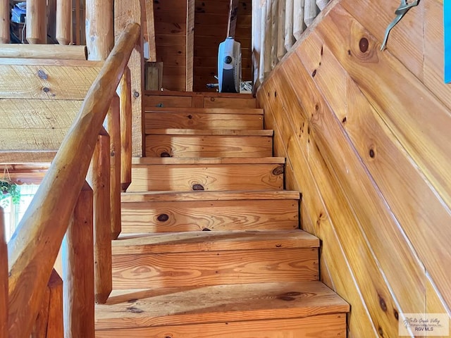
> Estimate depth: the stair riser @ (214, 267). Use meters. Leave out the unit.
1.65
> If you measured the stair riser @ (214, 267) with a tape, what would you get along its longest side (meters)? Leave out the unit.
0.88
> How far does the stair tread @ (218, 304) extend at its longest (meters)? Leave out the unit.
0.91
